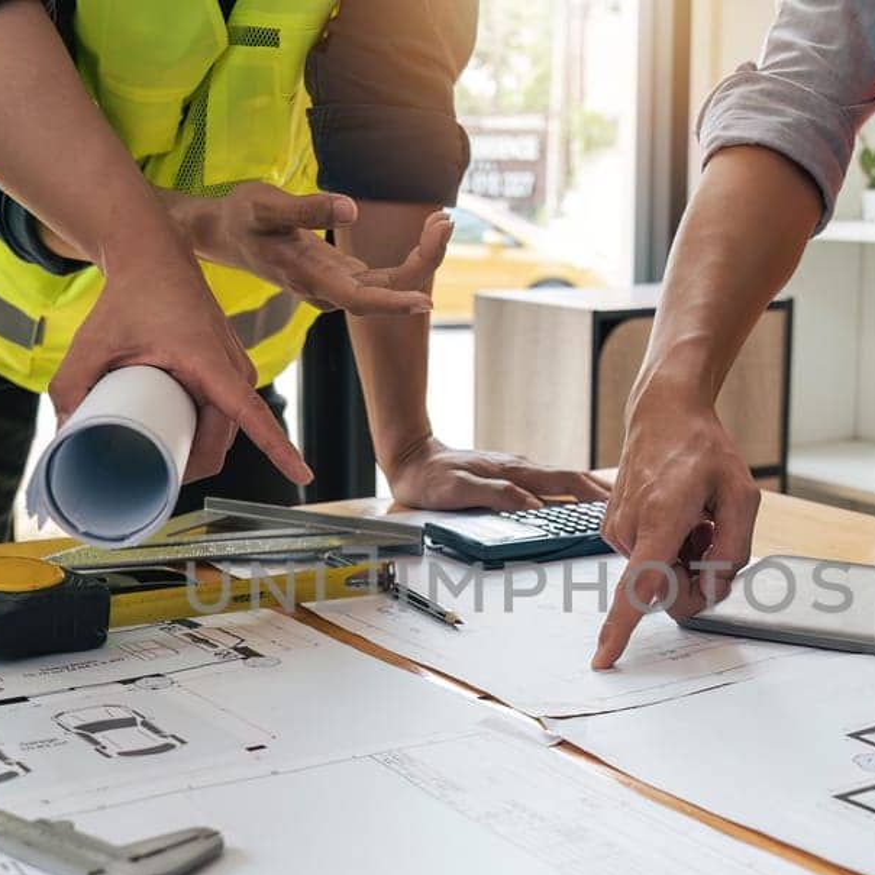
**Question:** What depth does the camera see the calculator near (x=522, y=533) at?
a) 60 cm b) 125 cm
**Answer:** b) 125 cm

